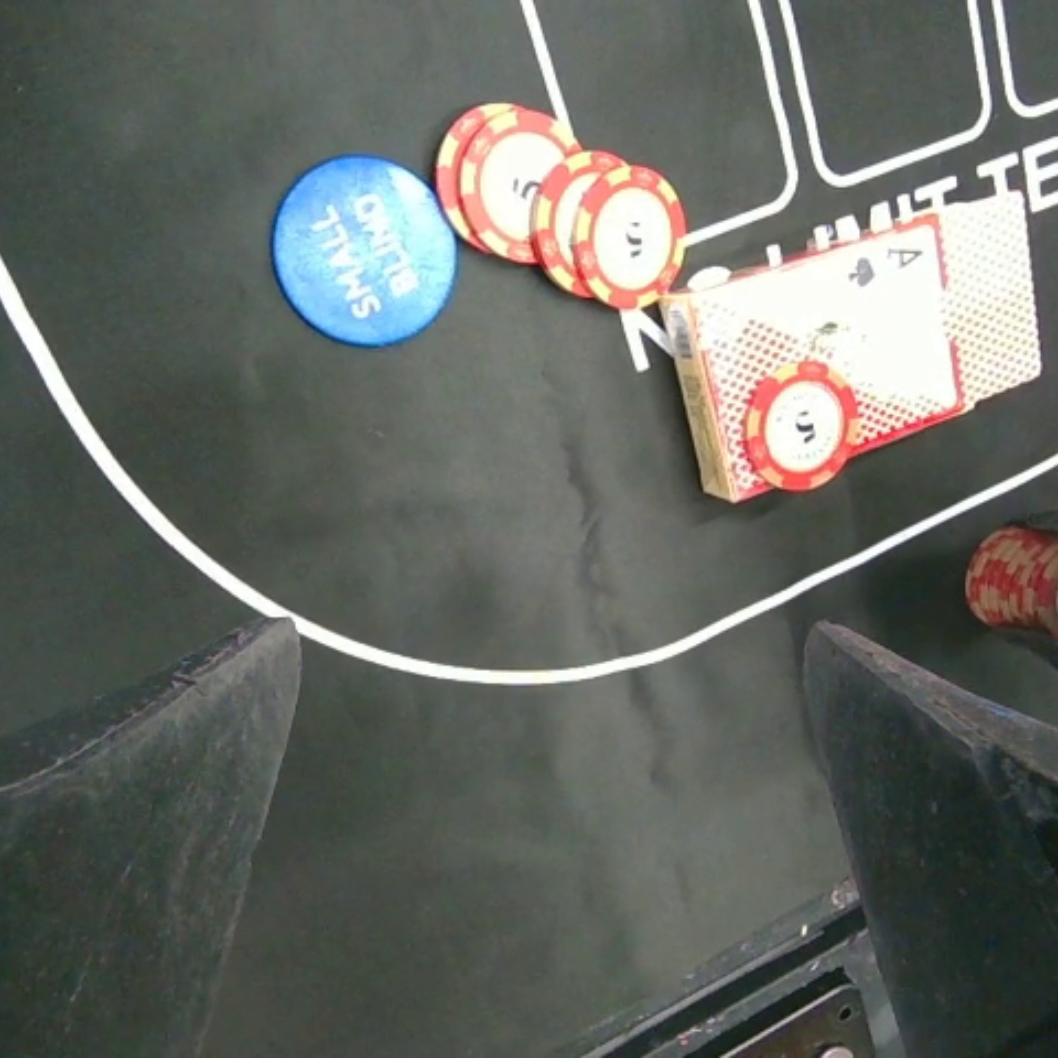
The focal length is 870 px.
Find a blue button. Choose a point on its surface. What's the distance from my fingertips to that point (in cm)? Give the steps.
Where the fingertips would meet: at (550, 641), depth ≈ 14.9 cm
Blue button: at (364, 241), depth ≈ 23.2 cm
Forward = object depth − fingertip depth = 23.2 − 14.9 = 8.3 cm
Right of the fingertips ≈ -5.1 cm
Down from the fingertips ≈ -9.7 cm
Straight-line distance = √(forward² + right² + down²) = √(8.3² + (-5.1)² + (-9.7)²) = 13.7 cm
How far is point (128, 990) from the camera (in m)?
0.09
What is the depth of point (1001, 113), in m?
0.29
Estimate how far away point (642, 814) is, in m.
0.31
